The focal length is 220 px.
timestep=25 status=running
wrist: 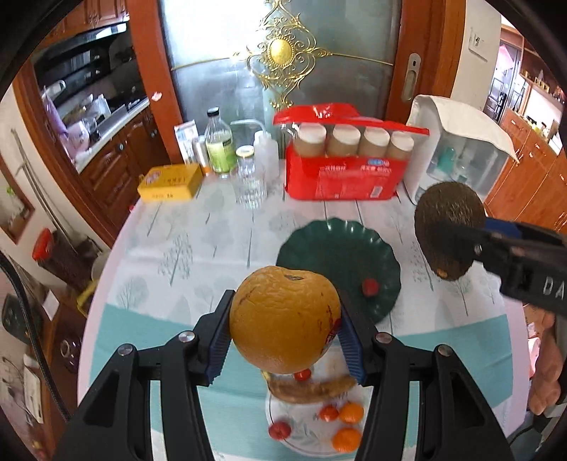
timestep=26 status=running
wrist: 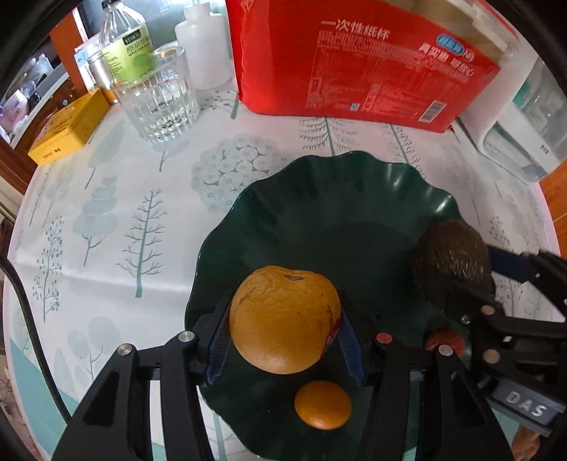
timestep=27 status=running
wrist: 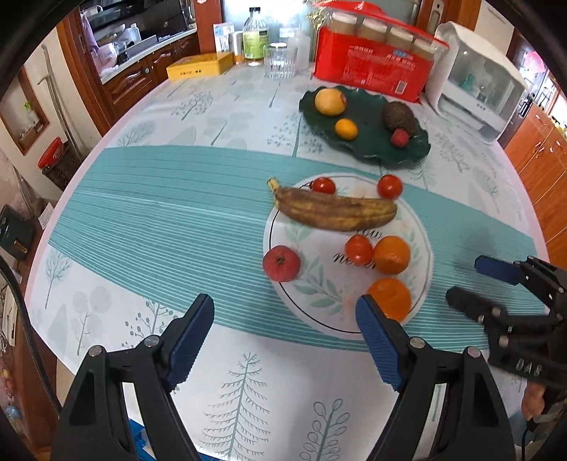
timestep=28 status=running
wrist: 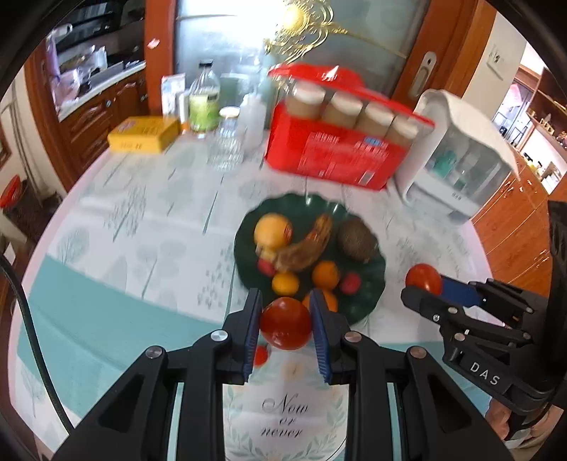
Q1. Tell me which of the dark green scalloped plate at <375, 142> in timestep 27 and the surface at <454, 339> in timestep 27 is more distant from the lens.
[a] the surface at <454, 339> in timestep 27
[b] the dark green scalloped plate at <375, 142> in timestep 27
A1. b

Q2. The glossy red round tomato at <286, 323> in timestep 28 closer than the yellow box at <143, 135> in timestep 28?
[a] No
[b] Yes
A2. b

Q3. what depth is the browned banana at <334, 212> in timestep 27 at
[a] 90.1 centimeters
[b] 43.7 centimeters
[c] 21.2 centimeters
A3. c

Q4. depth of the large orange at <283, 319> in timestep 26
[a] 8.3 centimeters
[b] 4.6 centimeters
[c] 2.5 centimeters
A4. a

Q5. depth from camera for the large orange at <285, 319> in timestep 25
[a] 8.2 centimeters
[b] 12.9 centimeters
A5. a

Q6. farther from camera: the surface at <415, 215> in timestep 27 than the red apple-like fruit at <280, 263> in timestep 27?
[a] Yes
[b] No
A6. a

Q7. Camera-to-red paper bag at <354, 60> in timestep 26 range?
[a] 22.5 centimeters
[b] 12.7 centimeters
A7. b

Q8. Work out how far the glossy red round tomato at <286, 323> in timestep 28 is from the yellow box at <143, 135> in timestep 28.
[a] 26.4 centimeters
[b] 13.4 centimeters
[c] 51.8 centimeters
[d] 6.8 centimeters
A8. c

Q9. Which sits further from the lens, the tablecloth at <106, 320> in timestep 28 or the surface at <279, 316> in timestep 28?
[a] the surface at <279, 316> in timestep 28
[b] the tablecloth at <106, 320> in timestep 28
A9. b

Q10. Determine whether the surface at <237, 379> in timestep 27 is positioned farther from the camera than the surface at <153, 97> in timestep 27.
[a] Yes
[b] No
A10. b

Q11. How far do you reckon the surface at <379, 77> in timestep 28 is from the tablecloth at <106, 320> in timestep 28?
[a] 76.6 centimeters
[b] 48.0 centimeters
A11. a

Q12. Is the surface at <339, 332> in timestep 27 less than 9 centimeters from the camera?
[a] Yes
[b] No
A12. b

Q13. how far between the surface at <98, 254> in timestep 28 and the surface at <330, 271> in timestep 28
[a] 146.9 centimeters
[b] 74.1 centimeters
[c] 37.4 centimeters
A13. c

